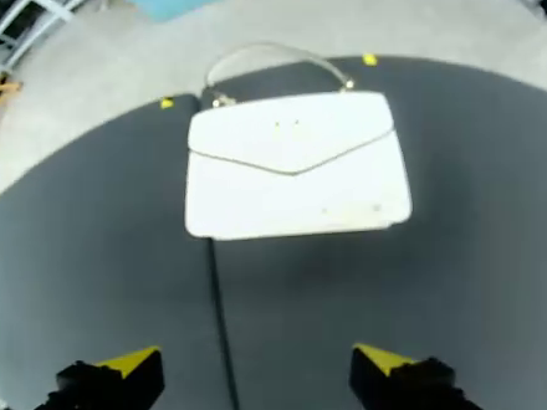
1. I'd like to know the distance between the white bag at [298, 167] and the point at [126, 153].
approximately 24.8 cm
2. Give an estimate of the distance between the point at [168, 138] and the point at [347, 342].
approximately 32.4 cm
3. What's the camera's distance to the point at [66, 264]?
approximately 32.2 cm
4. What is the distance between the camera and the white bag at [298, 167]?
approximately 22.1 cm
